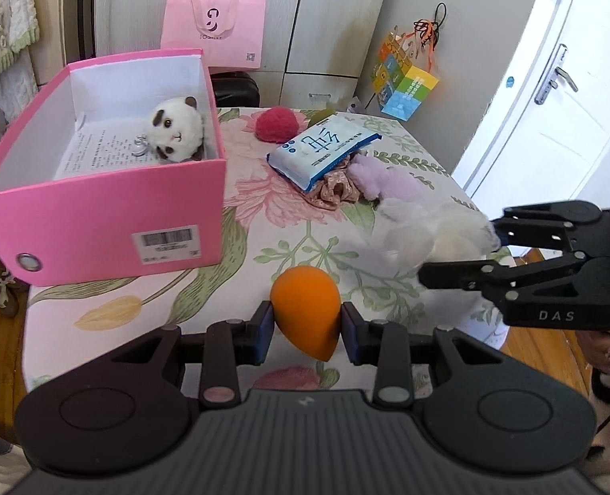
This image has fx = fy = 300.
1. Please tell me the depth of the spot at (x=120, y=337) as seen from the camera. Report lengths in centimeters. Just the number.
18.7
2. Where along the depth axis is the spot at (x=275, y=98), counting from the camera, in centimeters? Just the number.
108.3
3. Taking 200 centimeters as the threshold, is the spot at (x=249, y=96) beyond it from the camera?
no
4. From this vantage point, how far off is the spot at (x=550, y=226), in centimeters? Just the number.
16.0
